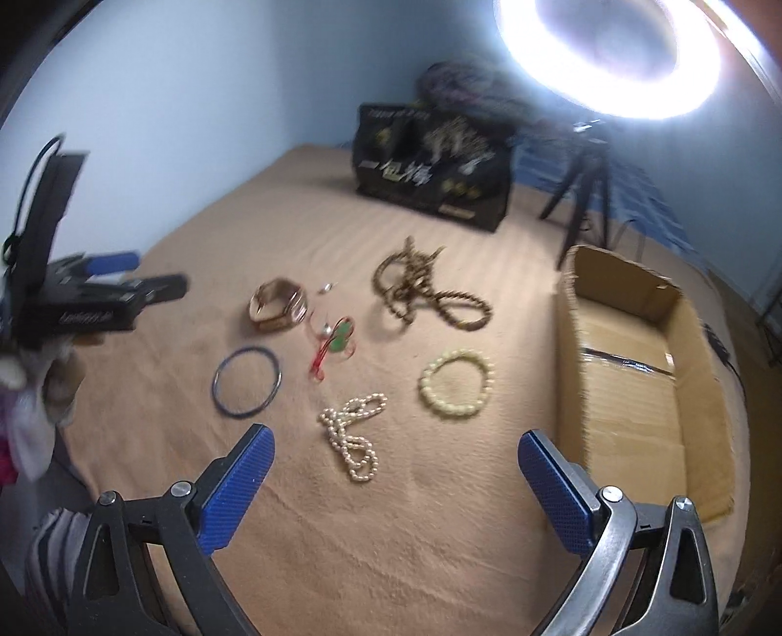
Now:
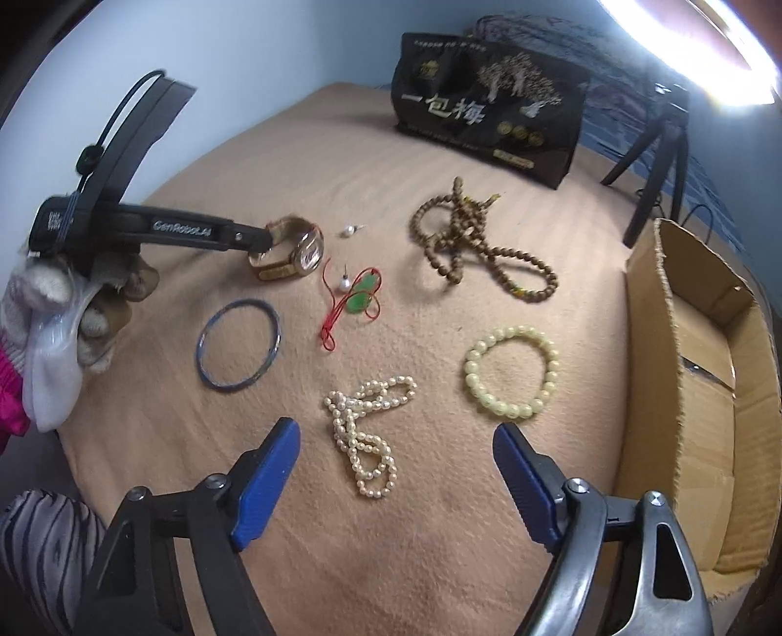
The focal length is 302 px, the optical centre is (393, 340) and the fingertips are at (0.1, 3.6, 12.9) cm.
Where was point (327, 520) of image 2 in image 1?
[329, 503]
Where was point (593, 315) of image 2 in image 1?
[523, 333]
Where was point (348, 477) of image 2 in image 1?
[343, 468]
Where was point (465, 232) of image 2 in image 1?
[416, 282]
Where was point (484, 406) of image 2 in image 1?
[437, 409]
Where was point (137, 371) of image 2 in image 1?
[158, 408]
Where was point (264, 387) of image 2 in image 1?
[272, 410]
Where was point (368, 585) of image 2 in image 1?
[366, 552]
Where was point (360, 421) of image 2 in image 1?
[348, 427]
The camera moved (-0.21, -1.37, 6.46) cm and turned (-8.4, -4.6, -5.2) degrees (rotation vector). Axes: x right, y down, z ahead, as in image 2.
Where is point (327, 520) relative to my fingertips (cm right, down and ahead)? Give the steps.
Same point in image 1: (329, 503)
Lens distortion: large, but it mostly cancels out here
With the camera's turn undone = (329, 503) rotated by (8.4, 4.6, 5.2) degrees = (346, 443)
Parallax in y = 443 − 520 = -77 px
Pixels from centre = 443 − 340 = 103 px
Depth = (focal length × move down − pixels from centre × move ahead) / parallax = (302 × (-1.37) − 103 × 6.46) / (-77) = (-413.74 − 665.38) / (-77) = -1079.12 / (-77) = 14.0 cm
Right of the camera ≈ -3.6 cm
Down from the camera ≈ 9.8 cm
From the fingertips = (right, down, depth) − fingertips = (-3.6, 9.8, 14.0) − (0.1, 3.6, 12.9) = (-3.7, 6.2, 1.1) cm
Between the fingers? no
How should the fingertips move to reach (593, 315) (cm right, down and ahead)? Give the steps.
Same point in image 1: (523, 333)
Lens distortion: too large to triangulate
Estimated depth ≈ 18.7 cm
Right of the camera ≈ 14.8 cm
Down from the camera ≈ -1.9 cm
From the fingertips = (right, down, depth) − fingertips = (14.8, -1.9, 18.7) − (0.1, 3.6, 12.9) = (14.7, -5.5, 5.8) cm
Between the fingers? no
